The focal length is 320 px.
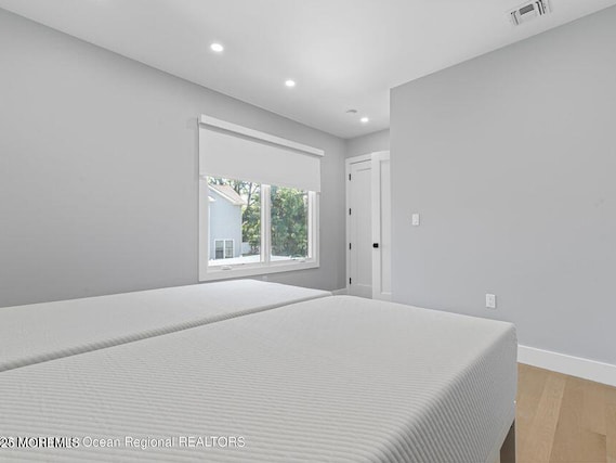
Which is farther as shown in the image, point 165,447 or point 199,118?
point 199,118

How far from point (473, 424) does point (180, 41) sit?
3025 mm

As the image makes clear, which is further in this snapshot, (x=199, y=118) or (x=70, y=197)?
(x=199, y=118)

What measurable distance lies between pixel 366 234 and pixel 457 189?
210 centimetres

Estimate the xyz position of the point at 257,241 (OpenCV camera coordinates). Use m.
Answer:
(-0.63, 0.12, 3.97)

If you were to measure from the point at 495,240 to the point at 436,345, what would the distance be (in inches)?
80.0

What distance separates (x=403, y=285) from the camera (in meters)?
3.18

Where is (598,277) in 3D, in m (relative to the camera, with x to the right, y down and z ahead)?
(2.00, 0.31, 2.10)

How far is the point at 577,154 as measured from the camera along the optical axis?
86.1 inches

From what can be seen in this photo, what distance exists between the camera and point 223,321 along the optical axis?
122 centimetres

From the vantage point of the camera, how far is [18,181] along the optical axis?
2.27m

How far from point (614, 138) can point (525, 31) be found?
1.02 metres

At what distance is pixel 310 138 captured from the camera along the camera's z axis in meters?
4.51

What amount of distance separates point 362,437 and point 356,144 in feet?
15.8

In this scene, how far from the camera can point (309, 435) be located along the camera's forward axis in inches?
19.9

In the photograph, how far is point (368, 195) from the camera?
478cm

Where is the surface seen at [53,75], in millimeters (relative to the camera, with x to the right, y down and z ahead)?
(-1876, -1154, 2421)

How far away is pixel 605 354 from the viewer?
207 cm

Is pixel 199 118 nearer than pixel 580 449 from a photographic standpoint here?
No

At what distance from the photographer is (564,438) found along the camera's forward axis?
59.0 inches

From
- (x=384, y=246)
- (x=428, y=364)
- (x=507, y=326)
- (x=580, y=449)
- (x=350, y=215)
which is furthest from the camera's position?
(x=350, y=215)

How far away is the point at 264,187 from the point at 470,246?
2467 millimetres

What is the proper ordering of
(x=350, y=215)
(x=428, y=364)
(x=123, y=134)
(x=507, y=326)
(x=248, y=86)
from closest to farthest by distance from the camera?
(x=428, y=364) → (x=507, y=326) → (x=123, y=134) → (x=248, y=86) → (x=350, y=215)
